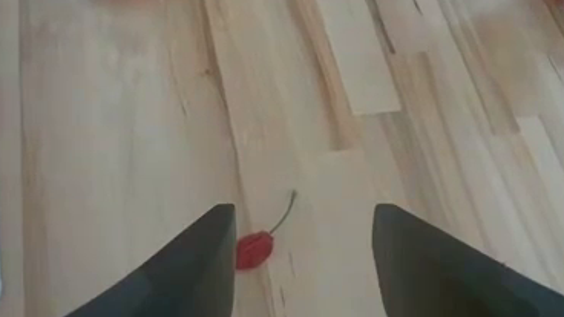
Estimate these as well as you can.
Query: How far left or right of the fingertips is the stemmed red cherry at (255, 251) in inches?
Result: left 0.6in
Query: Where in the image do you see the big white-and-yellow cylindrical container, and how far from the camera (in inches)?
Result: big white-and-yellow cylindrical container not visible
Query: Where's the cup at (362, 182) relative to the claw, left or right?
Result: not in view
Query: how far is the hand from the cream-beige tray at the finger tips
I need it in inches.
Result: no cream-beige tray in view
